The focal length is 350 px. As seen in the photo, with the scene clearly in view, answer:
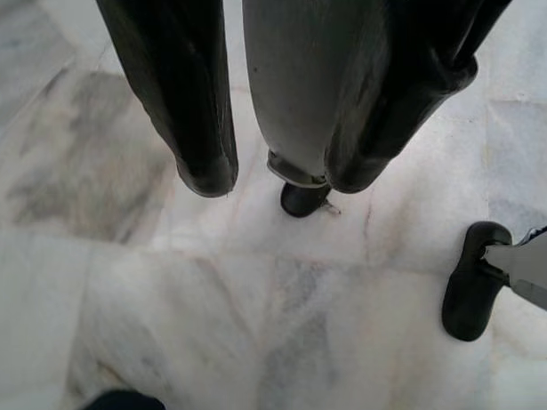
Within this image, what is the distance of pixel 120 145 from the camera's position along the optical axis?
1.963 ft

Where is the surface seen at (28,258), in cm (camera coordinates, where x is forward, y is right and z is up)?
(56.0, -38.9, -8.5)

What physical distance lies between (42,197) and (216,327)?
0.357 m

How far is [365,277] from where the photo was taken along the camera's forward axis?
54.8 cm

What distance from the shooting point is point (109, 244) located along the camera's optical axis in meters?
0.561

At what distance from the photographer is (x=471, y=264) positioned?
1.684 feet

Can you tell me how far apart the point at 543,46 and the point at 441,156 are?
0.839ft

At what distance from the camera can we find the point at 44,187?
1.925 ft

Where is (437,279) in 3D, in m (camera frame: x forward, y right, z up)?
(0.540, 0.251, -0.115)

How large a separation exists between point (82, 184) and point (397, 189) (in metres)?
0.513

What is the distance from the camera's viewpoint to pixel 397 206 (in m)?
0.564

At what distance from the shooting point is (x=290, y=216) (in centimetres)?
57.1

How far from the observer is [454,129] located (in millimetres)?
574

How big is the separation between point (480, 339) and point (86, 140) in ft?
2.302

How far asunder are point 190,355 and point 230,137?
0.513 metres

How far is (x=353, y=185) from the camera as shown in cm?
9.5

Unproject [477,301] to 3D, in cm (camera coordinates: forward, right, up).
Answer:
(50.2, 29.2, -13.8)

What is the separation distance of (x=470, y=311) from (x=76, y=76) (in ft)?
2.447
